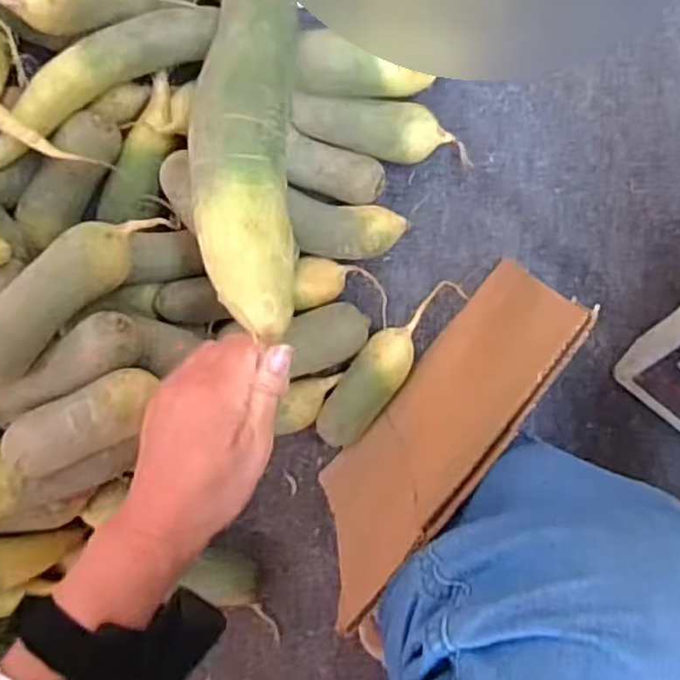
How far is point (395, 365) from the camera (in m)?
0.602
